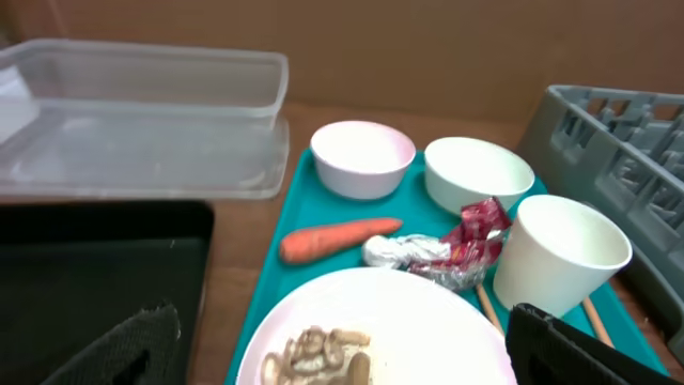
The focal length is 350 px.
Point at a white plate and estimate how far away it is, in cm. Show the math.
Pixel: (438, 345)
Edge pixels: (260, 326), (491, 326)
Size in the image = 491 - 260 = 231 px
Real size ~ 16.5 cm
Distance = focal length * real size / size in the image = 350 * 16.5 / 231 = 25.0 cm
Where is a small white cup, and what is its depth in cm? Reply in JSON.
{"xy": [552, 271], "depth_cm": 23.7}
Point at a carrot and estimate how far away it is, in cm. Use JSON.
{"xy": [310, 244], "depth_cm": 29.8}
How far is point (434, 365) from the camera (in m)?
0.237
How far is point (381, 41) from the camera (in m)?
0.542
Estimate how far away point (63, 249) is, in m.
0.300
